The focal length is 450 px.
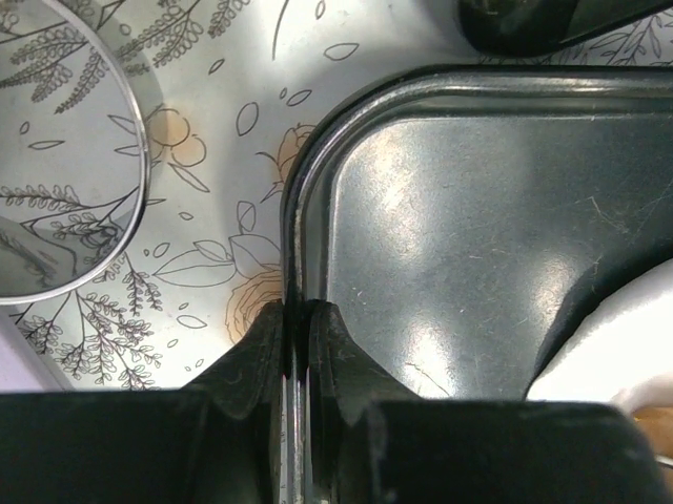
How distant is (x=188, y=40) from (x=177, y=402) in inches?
4.17

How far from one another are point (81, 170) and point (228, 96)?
4.7 cm

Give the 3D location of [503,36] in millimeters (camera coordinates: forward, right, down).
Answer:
(106, 38, -50)

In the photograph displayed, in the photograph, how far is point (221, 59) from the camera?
0.379ft

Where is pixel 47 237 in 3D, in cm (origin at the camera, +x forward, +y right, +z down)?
(12.9, -8.6, -0.4)

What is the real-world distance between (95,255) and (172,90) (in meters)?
0.056

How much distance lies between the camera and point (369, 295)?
156 millimetres

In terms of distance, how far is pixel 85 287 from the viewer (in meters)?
0.138

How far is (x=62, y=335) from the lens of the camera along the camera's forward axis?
146 millimetres

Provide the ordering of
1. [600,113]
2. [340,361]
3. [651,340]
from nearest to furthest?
1. [340,361]
2. [600,113]
3. [651,340]

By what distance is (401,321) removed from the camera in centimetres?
16.4

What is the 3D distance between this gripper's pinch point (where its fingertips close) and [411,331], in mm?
44

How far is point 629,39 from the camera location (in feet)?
0.434

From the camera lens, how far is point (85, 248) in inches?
5.22

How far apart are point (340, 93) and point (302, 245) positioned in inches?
1.70

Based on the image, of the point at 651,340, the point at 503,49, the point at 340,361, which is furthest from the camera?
the point at 651,340

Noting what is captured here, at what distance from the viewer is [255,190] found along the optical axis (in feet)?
0.439

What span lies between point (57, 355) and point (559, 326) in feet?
0.601

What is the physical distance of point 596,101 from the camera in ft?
0.438

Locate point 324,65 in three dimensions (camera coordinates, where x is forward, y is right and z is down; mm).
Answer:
(121, -3, -50)

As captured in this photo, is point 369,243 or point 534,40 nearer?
point 534,40

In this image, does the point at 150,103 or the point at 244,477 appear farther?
the point at 150,103

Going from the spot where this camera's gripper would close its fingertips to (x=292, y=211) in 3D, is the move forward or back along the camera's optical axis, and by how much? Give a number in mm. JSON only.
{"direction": "back", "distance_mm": 32}

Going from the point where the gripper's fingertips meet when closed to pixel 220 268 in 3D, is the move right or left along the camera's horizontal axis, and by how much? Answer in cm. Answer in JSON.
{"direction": "left", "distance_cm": 2.6}

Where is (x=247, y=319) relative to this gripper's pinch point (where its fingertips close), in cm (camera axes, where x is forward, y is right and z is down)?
(0.6, -2.0, 0.3)

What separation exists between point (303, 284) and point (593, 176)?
9.9cm

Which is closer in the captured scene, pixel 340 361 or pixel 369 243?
pixel 340 361
